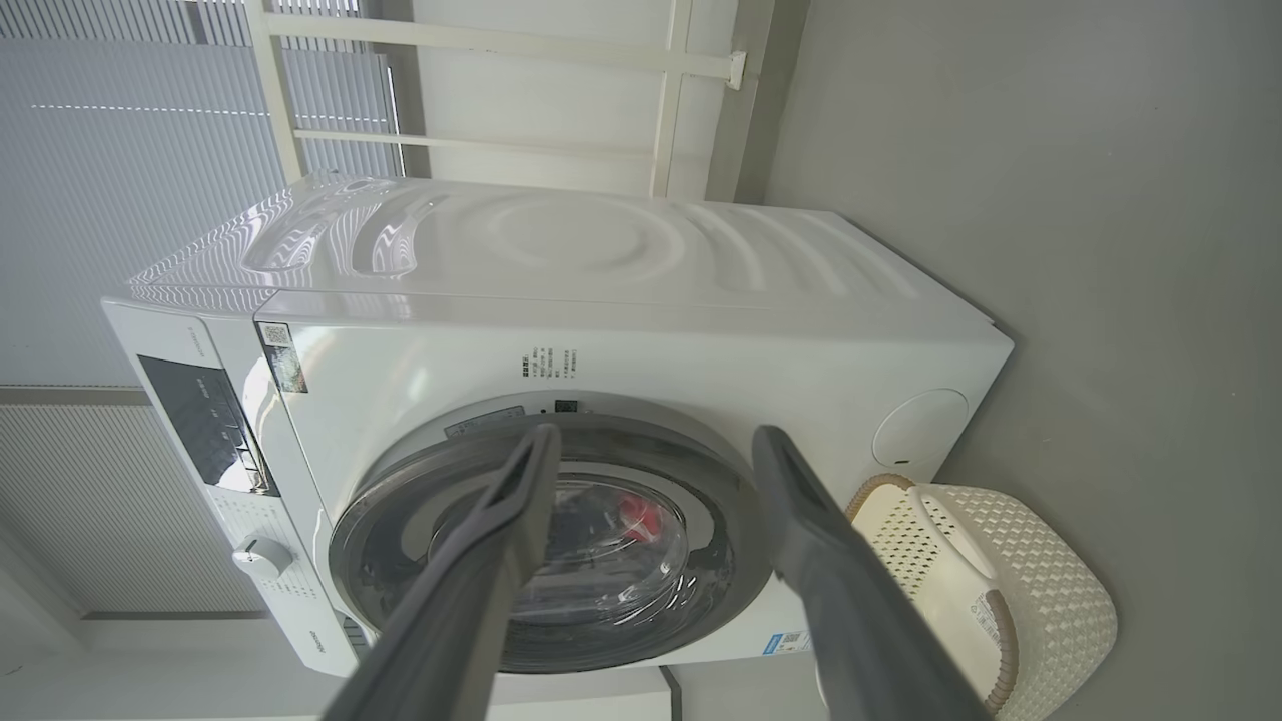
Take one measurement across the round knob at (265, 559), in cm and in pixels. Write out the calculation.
True size ≈ 4.9 cm
Edges: (245, 539), (279, 574)
Apparent size = sqrt((279 - 245)^2 + (574 - 539)^2) = 49 px
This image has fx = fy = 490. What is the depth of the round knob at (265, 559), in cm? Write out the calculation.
Distance = focal length * true size / apparent size = 490 * 4.9 / 49 = 49.0 cm
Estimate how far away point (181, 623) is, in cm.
211.2
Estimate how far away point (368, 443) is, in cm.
42.9
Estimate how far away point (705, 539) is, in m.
0.554
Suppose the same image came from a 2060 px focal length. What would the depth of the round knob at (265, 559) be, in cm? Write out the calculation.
Distance = focal length * true size / apparent size = 2060 * 4.9 / 49 = 206.0 cm
